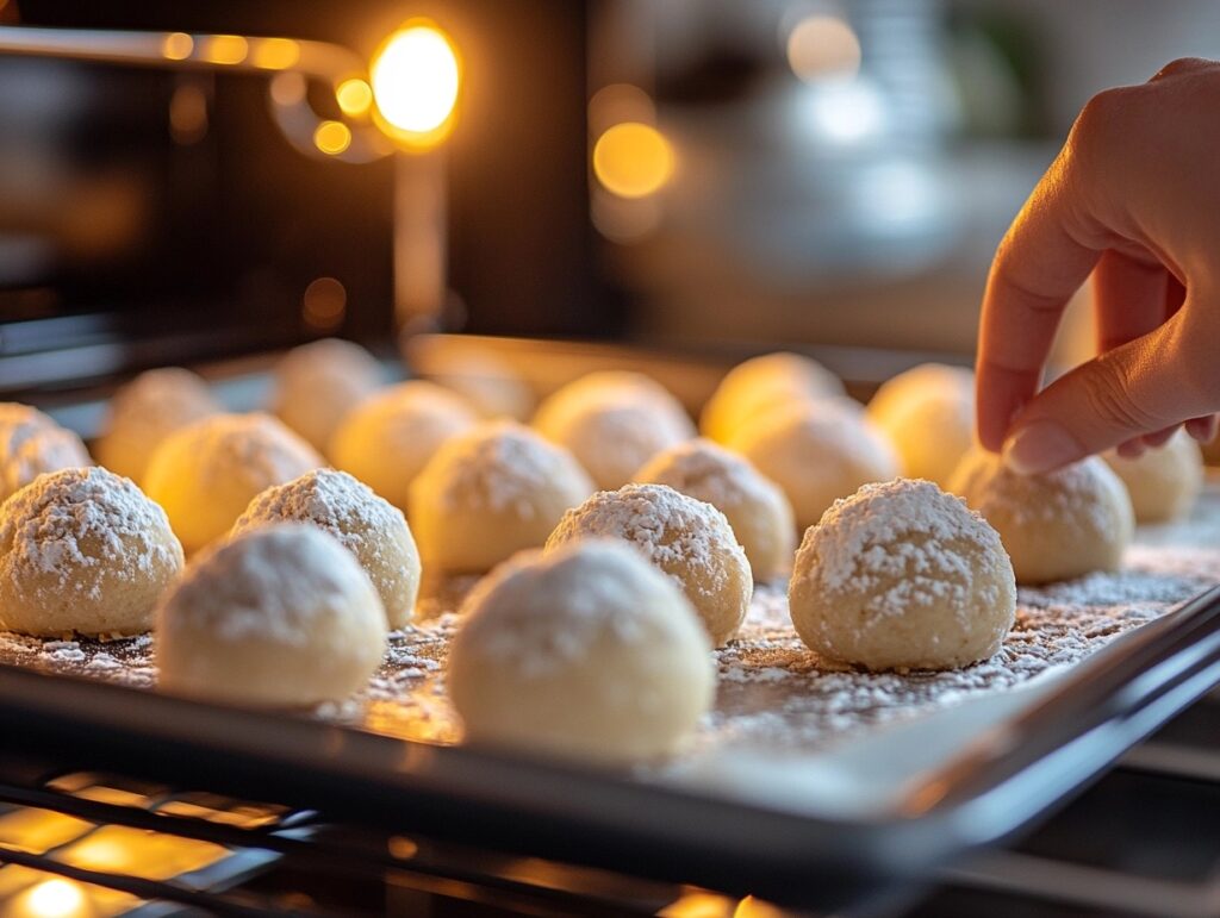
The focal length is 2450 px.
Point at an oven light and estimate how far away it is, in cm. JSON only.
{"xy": [416, 83], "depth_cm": 66.6}
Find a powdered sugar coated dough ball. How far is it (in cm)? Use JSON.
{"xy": [580, 659], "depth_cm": 37.6}
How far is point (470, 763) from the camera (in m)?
0.352
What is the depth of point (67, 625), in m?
0.461
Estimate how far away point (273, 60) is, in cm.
64.7
